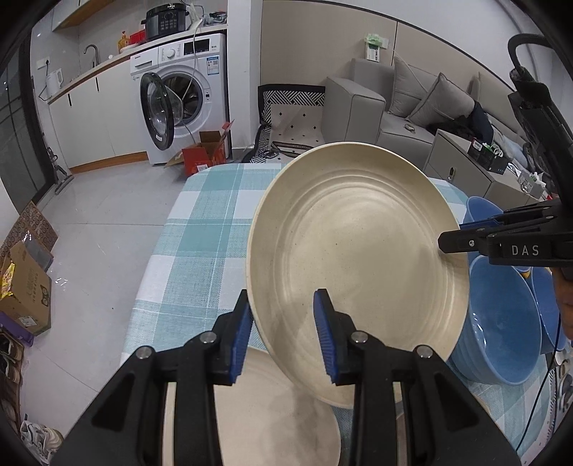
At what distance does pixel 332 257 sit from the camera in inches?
5.97

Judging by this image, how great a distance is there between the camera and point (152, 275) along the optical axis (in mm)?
250

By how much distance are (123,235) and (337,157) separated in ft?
3.660

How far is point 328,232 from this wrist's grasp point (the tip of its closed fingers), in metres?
0.057

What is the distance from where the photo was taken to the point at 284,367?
4.08 inches

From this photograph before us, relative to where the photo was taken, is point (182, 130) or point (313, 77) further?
point (313, 77)

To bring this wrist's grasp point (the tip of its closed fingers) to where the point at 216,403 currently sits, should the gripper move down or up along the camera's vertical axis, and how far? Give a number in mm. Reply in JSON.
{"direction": "down", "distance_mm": 121}

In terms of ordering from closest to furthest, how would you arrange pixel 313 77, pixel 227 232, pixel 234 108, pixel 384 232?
pixel 384 232 < pixel 227 232 < pixel 234 108 < pixel 313 77

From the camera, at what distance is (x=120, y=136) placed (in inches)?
47.09

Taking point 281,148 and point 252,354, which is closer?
point 252,354

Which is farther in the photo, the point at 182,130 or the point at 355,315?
the point at 182,130

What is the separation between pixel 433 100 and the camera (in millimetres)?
946

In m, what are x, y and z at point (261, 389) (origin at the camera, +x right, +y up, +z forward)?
(-0.022, -0.143, 0.172)

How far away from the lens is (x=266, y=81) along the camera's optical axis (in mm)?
1398

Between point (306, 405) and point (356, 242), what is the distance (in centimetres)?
15.2

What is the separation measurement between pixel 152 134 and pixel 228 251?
124.0 centimetres

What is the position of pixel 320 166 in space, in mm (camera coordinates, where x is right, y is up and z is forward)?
(26, 54, 158)

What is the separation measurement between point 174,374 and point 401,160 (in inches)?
8.18

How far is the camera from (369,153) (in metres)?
0.162

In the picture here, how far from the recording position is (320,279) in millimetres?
146

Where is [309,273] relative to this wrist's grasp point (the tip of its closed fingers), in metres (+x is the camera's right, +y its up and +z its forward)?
(0.017, 0.011, 0.016)

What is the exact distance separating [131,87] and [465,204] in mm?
1684

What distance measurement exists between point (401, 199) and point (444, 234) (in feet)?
0.168

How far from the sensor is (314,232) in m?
0.156

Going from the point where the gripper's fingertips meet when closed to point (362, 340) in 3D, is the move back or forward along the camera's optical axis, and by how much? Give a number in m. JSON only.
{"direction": "back", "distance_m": 0.056}

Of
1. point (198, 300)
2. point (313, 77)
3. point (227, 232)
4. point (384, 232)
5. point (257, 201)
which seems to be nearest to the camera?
point (384, 232)

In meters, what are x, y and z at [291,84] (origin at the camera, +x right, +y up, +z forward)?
(0.047, 1.182, 1.392)
